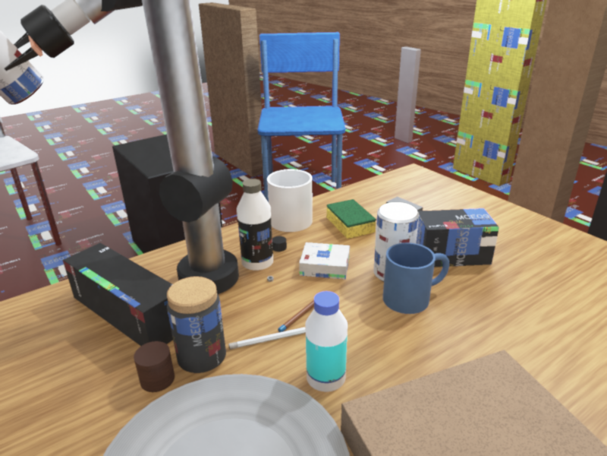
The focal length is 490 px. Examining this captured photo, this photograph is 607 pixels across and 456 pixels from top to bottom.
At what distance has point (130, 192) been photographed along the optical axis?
2.169 metres

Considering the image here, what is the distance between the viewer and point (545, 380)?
63.5 cm

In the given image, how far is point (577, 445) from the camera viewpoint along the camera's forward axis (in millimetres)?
498

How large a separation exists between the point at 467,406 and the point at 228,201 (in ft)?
7.750

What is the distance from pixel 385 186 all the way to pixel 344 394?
0.632 m

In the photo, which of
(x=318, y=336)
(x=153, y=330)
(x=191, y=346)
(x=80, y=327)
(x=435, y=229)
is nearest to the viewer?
(x=318, y=336)

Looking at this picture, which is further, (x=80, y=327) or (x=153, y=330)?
(x=80, y=327)

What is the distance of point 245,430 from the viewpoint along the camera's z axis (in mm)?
572

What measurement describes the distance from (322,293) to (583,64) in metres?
1.342

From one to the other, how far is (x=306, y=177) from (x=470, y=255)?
350 millimetres

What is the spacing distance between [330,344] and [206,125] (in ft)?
1.164

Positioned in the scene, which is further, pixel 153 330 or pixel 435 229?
pixel 435 229

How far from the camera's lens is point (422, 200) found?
1091 mm

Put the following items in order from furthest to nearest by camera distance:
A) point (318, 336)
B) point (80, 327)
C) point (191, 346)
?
point (80, 327), point (191, 346), point (318, 336)

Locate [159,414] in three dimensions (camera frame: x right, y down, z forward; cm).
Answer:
(-16.9, 22.0, 58.1)

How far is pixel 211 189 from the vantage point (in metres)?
0.728

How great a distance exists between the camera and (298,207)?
0.955 meters

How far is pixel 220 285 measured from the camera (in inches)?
31.30

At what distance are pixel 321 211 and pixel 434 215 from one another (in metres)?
0.267

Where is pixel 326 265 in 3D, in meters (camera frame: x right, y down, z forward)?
(0.039, 0.063, 0.827)

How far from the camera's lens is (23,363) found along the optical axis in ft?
2.220

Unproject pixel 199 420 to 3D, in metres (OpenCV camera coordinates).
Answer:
(-0.123, 0.227, 0.583)
